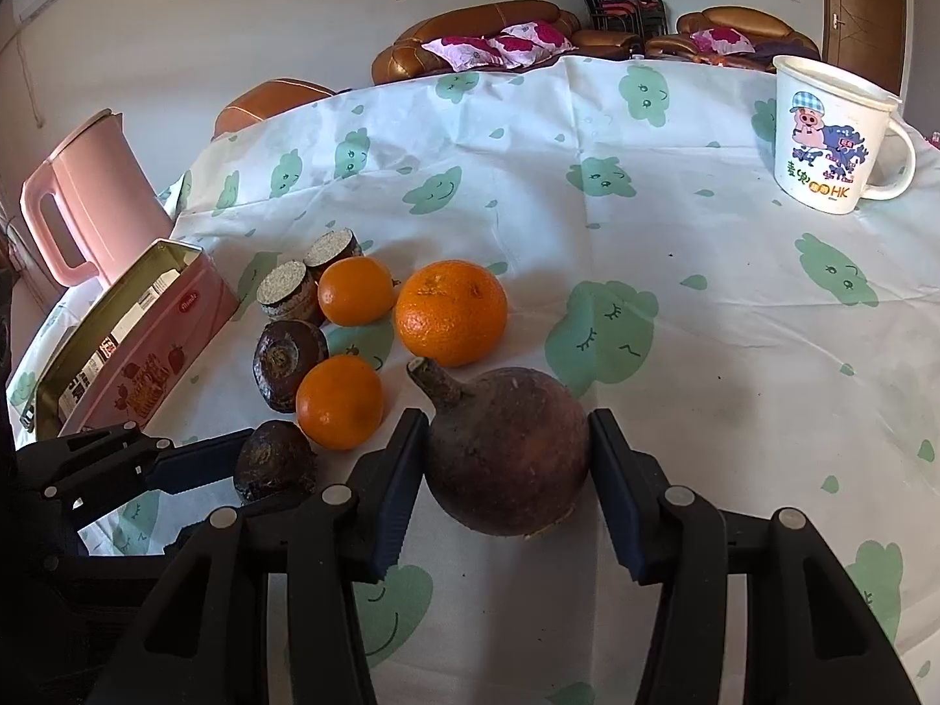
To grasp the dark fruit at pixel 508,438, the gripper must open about 4.3 centimeters.
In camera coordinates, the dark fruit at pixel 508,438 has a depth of 9.2 centimeters.
